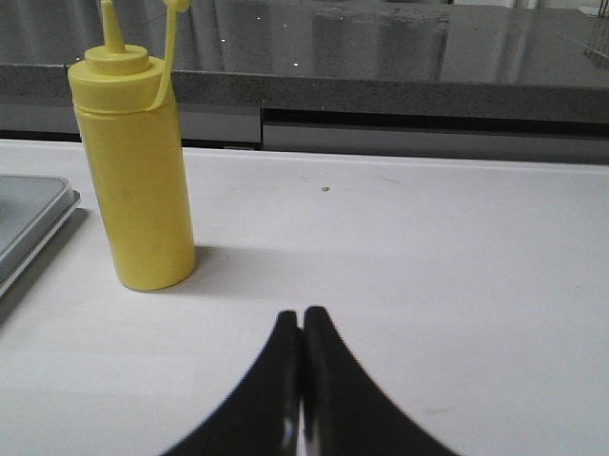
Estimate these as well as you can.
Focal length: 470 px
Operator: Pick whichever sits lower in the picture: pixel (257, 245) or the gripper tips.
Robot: The gripper tips
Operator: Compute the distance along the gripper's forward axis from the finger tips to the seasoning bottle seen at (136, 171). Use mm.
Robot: 197
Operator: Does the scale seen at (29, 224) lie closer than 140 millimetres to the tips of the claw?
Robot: No
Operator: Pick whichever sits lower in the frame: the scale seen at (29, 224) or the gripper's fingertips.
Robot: The gripper's fingertips
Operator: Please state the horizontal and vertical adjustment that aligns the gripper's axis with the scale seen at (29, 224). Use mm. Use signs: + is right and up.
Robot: [-219, -65]
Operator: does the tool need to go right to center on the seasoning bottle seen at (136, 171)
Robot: No
